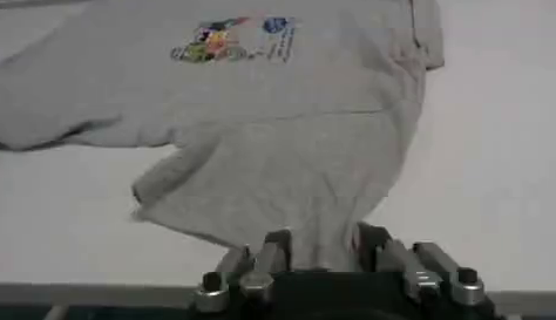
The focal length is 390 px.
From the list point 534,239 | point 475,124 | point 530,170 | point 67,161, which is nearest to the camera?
point 534,239

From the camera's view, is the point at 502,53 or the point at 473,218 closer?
the point at 473,218

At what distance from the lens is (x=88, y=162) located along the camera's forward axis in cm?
32.3

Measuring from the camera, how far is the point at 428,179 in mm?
251

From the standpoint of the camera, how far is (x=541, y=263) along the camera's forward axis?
195 mm

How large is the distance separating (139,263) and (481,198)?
0.21 m

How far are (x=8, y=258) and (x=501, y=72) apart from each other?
0.40 m

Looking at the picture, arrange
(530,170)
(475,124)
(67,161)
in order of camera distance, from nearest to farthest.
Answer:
(530,170)
(475,124)
(67,161)

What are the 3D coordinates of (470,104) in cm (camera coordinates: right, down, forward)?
(15.7, -4.5, 30.1)

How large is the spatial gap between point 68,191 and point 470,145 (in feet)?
0.96

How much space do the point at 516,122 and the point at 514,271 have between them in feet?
0.44

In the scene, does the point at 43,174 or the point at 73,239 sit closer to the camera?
the point at 73,239

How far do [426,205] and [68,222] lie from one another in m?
0.23

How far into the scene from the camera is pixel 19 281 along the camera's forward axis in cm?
24.8

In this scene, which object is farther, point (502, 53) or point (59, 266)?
point (502, 53)

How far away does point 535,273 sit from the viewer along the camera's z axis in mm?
191

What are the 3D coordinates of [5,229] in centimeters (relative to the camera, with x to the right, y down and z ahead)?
(-18.2, 4.6, 27.9)

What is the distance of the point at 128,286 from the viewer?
234 mm

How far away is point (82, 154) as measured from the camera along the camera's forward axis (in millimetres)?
334

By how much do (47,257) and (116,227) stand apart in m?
0.04

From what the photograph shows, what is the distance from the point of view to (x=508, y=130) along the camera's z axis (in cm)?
27.2

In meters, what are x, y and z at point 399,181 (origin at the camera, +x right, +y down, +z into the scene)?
(0.082, 0.014, 0.255)

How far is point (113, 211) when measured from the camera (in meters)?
0.28
